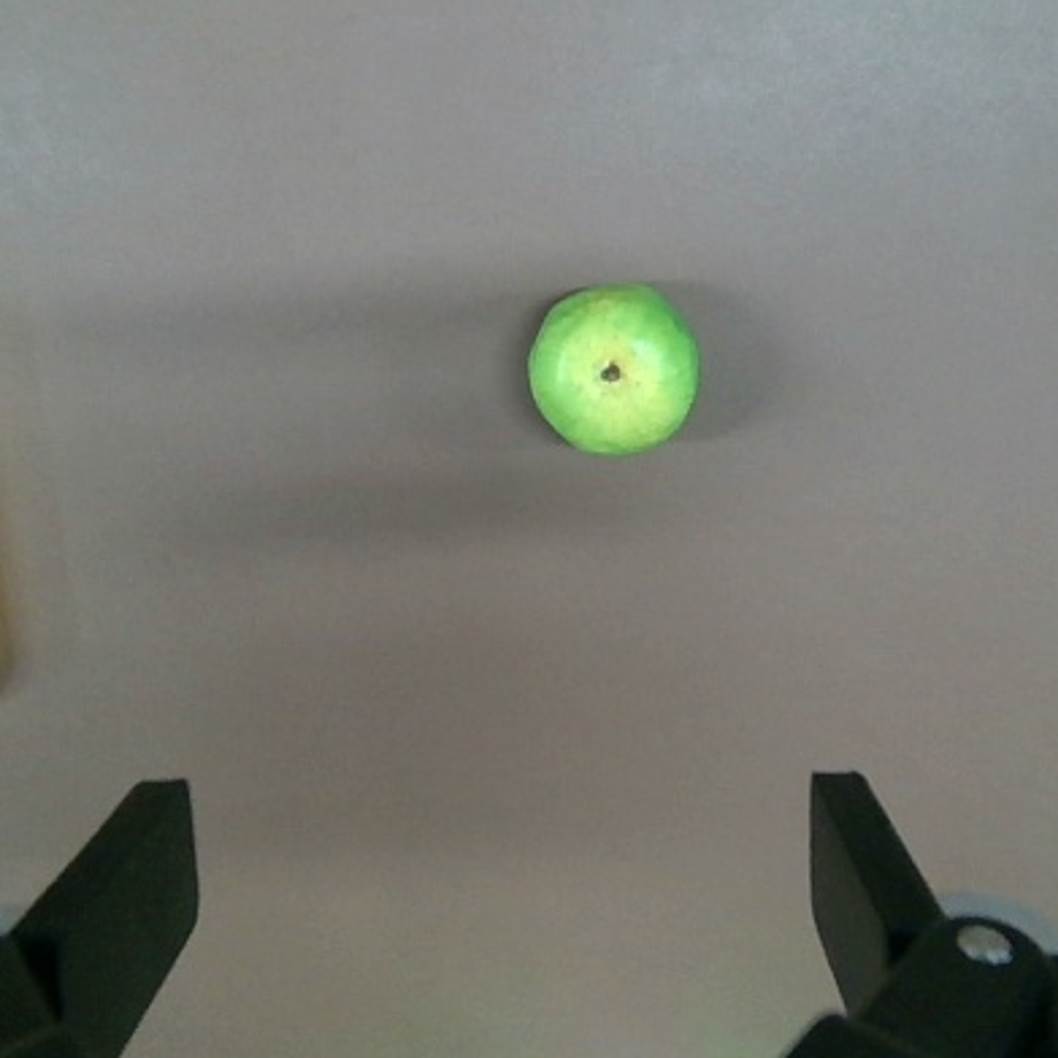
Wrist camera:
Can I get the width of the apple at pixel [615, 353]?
3.0 in

